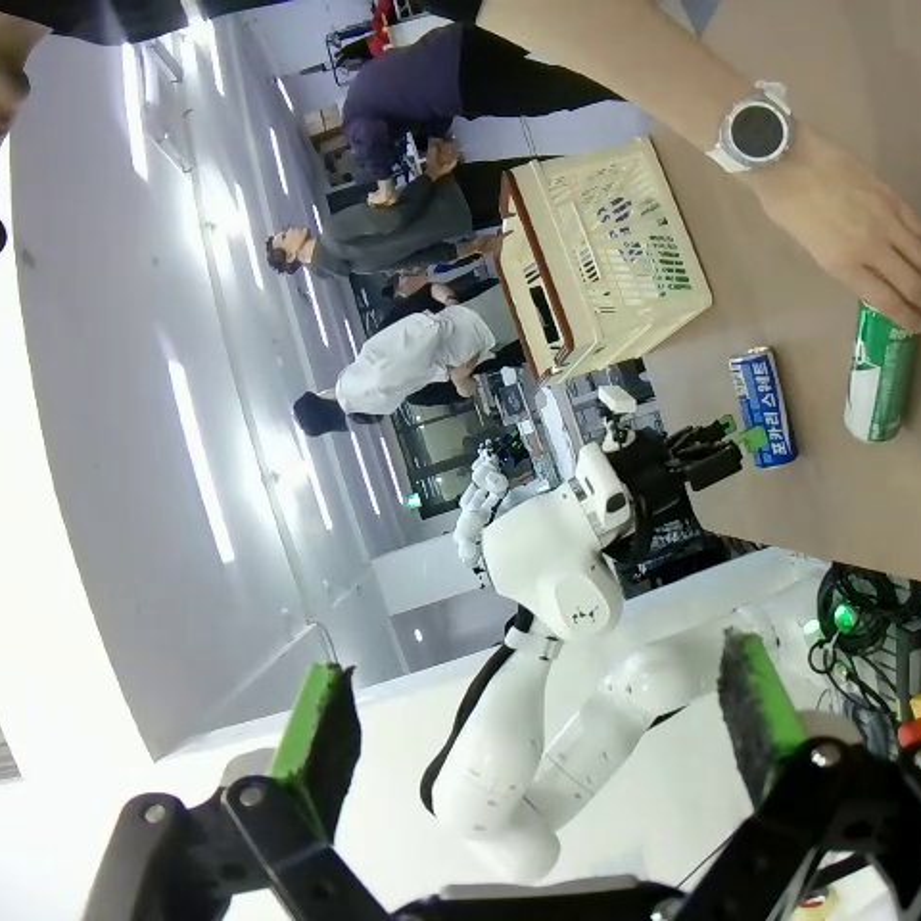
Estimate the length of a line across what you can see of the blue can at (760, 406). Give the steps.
Real size ≈ 13.6 cm
Endpoints: (748, 353), (775, 467)
Apparent size = √((775 - 748)² + (467 - 353)²) = 117 px
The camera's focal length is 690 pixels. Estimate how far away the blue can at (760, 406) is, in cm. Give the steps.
Depth = focal length × real size / apparent size = 690 × 13.6 / 117 = 80.2 cm
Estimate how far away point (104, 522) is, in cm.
211.1
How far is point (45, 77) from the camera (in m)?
2.019
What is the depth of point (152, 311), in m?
2.938
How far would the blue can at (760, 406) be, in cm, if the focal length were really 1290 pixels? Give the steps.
Depth = focal length × real size / apparent size = 1290 × 13.6 / 117 = 149.9 cm
